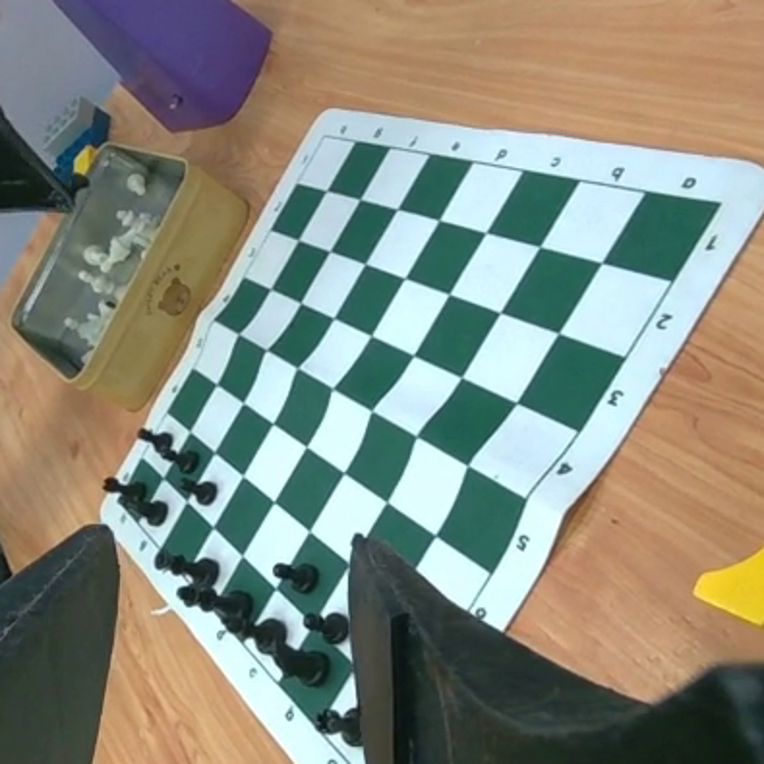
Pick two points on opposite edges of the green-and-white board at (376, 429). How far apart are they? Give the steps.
True span ≈ 33.5 cm
Edge pixels: (225, 674), (558, 138)
Span in the image = √((558 - 225)² + (674 - 138)²) = 631 px
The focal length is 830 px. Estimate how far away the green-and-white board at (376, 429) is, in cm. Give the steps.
Depth = focal length · true span / span in the image = 830 · 33.5 / 631 = 44.1 cm
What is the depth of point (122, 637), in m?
0.547
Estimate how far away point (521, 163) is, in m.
0.435
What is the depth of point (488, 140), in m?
0.459
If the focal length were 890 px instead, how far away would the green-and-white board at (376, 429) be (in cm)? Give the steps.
Depth = focal length · true span / span in the image = 890 · 33.5 / 631 = 47.3 cm
